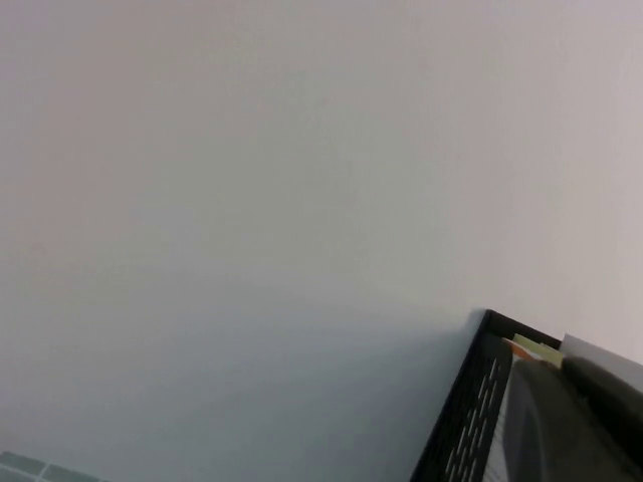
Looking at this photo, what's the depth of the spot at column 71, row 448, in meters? approximately 0.573 m
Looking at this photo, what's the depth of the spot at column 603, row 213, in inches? approximately 24.4 in
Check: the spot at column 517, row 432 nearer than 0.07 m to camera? no
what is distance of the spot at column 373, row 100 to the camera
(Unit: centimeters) approximately 56.9 cm
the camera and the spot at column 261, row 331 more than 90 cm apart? no
